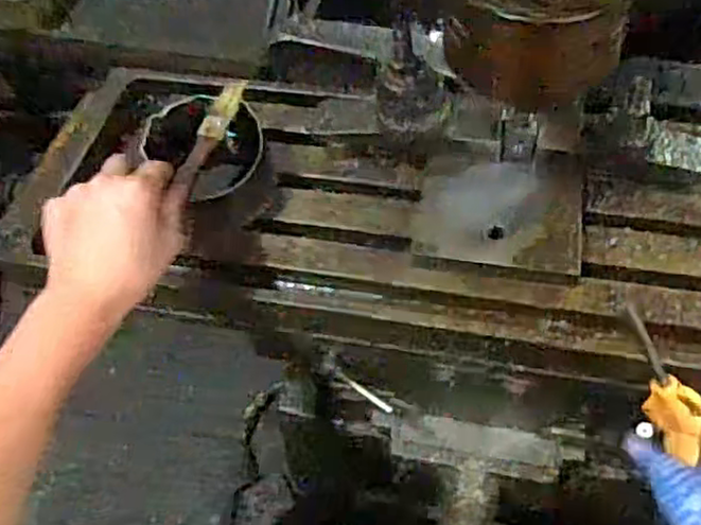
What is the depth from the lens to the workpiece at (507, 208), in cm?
57.2
